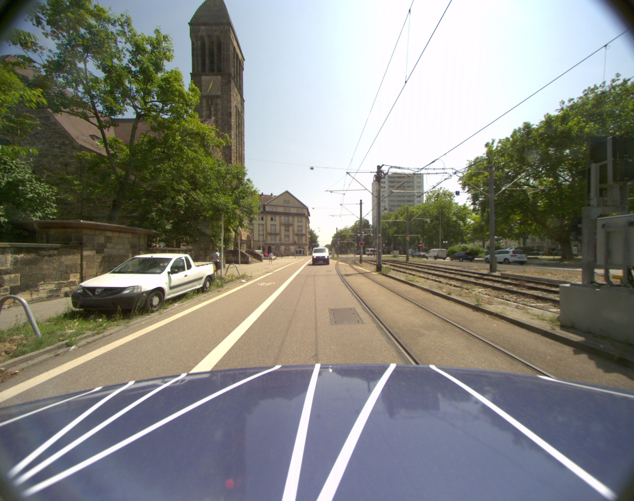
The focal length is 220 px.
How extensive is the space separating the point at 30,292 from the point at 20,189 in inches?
142

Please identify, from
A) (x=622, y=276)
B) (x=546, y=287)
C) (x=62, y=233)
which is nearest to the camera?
(x=622, y=276)

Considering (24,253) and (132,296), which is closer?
(132,296)

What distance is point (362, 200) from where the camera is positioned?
26506 millimetres

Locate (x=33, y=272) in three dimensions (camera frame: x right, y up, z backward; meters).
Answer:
(-8.49, -0.57, -6.64)

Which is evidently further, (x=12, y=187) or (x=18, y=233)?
(x=18, y=233)

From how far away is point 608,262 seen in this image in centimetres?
330

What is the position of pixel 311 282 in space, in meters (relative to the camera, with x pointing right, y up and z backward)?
(-0.34, -1.55, -11.80)

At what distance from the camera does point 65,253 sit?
7455 mm

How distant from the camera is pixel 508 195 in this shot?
2892 cm

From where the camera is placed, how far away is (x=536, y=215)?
2989cm

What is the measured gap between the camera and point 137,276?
719cm

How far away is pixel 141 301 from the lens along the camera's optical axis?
211 inches

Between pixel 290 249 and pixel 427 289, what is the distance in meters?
69.2

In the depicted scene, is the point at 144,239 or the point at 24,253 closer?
the point at 24,253

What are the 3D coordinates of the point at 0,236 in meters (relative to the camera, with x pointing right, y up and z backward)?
(-10.47, 0.53, -7.35)

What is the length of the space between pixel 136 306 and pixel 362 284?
817cm

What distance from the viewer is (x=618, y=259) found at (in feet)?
10.5

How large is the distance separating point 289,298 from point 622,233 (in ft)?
24.2

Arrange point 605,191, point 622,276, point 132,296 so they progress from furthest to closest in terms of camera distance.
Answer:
point 132,296, point 605,191, point 622,276

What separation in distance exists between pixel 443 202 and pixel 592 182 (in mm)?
72559

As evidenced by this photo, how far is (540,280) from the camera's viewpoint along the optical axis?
11.5 metres

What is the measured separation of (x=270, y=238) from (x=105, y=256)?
71392mm
